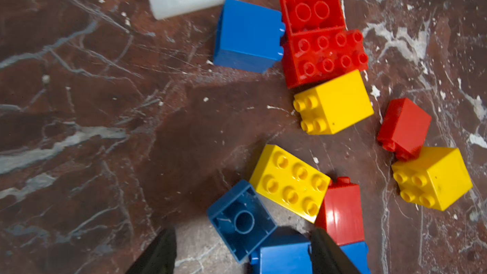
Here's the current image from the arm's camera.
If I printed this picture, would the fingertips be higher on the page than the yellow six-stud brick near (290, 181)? No
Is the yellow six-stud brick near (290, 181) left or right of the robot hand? Right
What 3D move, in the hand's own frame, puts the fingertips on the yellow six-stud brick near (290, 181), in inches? 1.3 in to the right, 0.9 in down, 2.3 in forward
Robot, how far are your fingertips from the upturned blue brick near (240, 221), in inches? 2.2 in
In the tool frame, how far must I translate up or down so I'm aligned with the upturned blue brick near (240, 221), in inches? 1.5 in down
